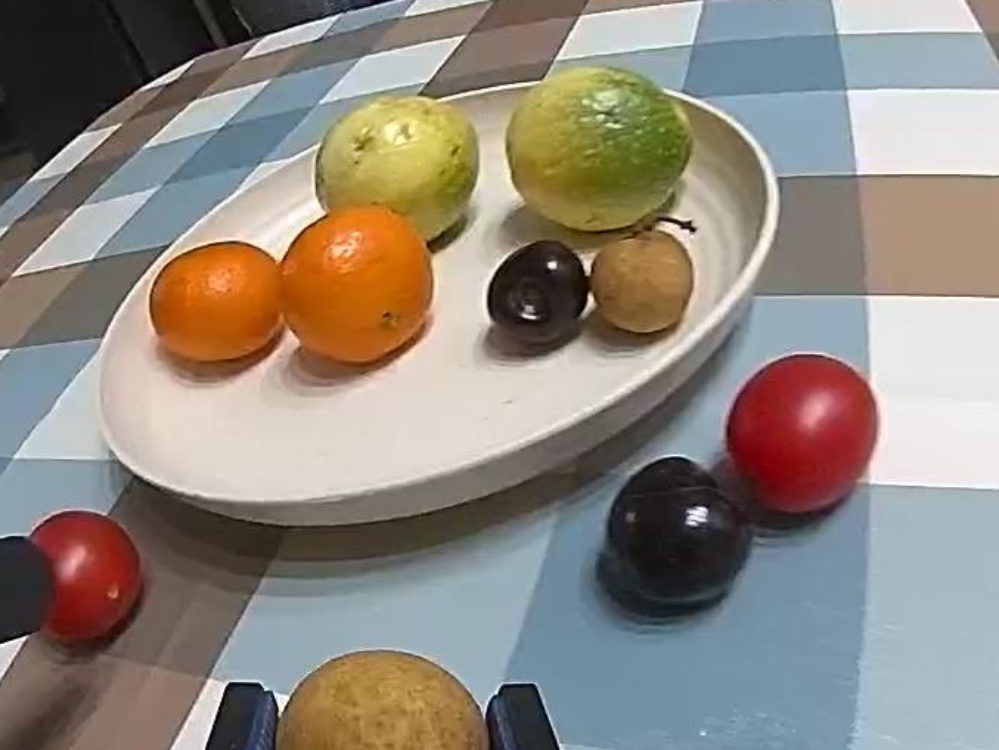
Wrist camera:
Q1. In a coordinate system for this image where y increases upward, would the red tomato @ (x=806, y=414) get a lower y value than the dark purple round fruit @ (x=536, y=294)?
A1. yes

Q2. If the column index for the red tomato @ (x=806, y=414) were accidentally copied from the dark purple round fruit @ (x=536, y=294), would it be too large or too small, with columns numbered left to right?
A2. too small

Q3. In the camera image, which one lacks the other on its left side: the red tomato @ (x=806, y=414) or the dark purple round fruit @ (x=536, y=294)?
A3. the dark purple round fruit

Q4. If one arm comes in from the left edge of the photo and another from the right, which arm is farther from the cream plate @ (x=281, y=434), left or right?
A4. right

